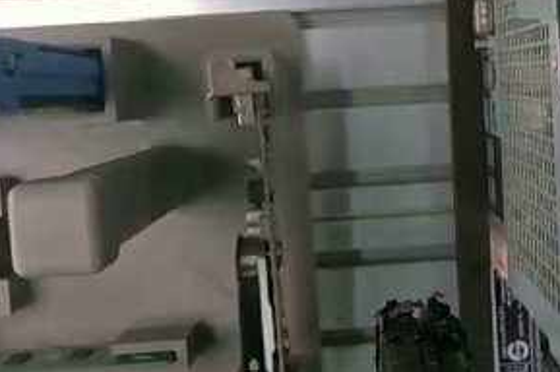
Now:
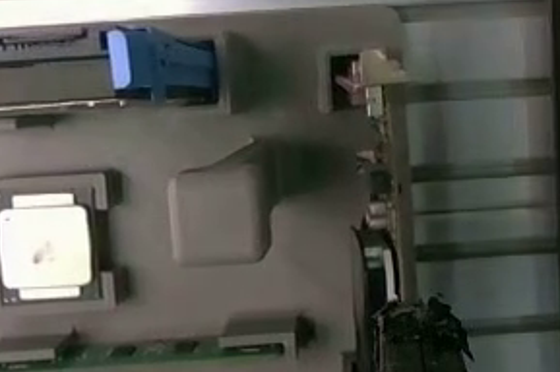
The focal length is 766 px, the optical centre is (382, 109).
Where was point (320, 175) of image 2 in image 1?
[219, 182]
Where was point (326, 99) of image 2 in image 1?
[214, 107]
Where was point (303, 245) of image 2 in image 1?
[202, 251]
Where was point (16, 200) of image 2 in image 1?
out of view
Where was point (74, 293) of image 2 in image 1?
out of view
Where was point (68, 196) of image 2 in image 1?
out of view
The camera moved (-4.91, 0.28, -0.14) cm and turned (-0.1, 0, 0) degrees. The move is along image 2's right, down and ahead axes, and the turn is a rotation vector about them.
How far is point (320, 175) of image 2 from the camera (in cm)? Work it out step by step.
Match in image 1: (219, 182)
Lens distortion: small
With the camera's turn undone = (219, 182) rotated by (0.1, 0, 0) degrees = (219, 181)
Parallax in x = 219 − 320 = -101 px
Pixels from centre = 219 − 382 = -163 px
Depth = (focal length × move right − pixels from centre × move ahead) / parallax = (766 × (-4.91) − (-163) × (-0.14)) / (-101) = (-3761.06 − 22.82) / (-101) = -3783.88 / (-101) = 37.5 cm
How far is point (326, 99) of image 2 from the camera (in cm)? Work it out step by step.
Match in image 1: (214, 107)
Lens distortion: small
With the camera's turn undone = (214, 107) rotated by (0.1, 0, 0) degrees = (214, 106)
Parallax in x = 214 − 326 = -112 px
Pixels from centre = 214 − 382 = -168 px
Depth = (focal length × move right − pixels from centre × move ahead) / parallax = (766 × (-4.91) − (-168) × (-0.14)) / (-112) = (-3761.06 − 23.52) / (-112) = -3784.58 / (-112) = 33.8 cm
